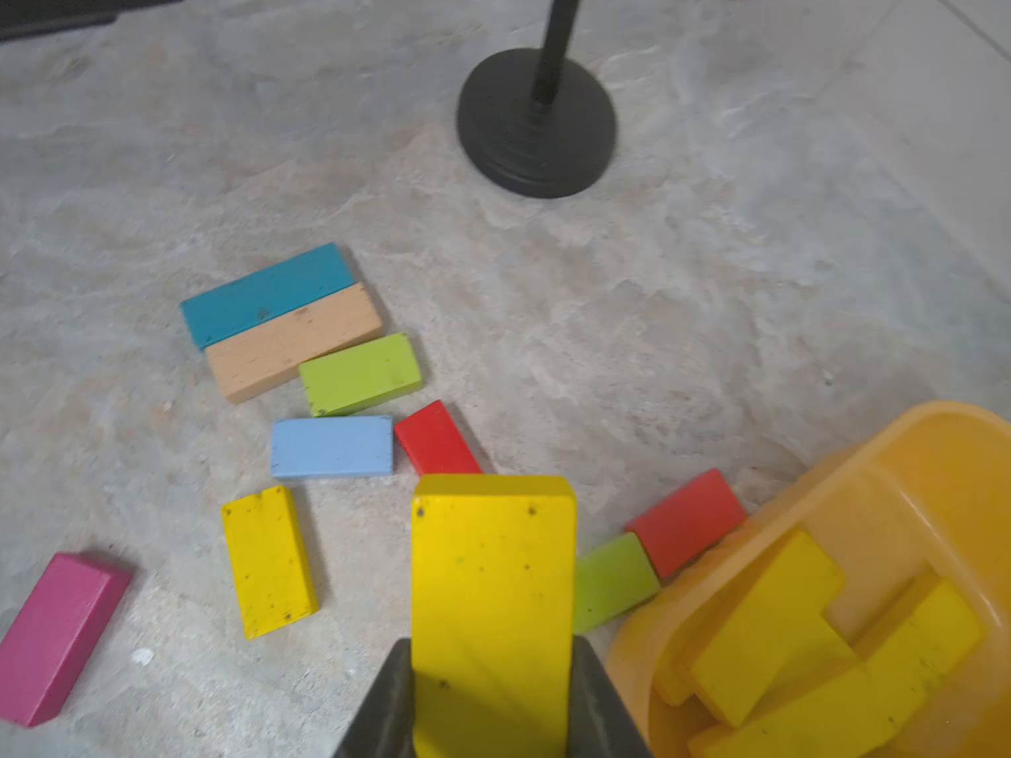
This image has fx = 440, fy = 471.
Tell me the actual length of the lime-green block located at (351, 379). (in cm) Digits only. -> 6.0
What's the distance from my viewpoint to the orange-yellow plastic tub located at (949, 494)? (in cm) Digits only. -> 24.7
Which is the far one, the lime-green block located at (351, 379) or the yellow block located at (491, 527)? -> lime-green block
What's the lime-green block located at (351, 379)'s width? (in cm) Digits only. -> 3.3
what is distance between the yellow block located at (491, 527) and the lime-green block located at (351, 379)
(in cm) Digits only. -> 18.2
